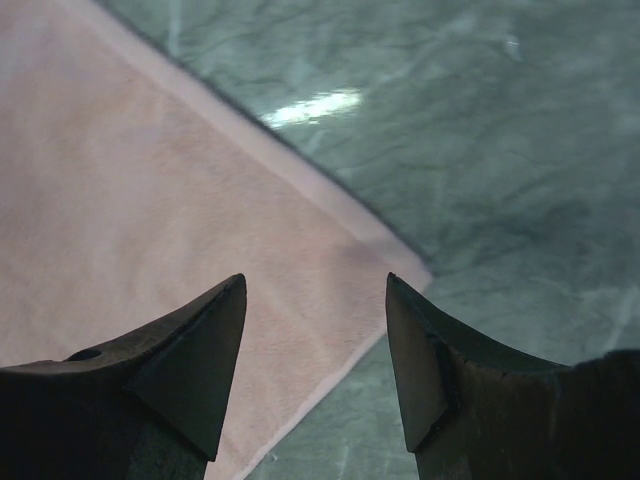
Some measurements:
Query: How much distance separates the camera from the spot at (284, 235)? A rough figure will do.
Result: 20 centimetres.
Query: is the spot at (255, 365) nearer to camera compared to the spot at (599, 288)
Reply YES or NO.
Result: NO.
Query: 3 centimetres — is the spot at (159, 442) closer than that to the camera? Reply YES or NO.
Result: NO.
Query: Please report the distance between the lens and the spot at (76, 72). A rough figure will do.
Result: 22 centimetres.
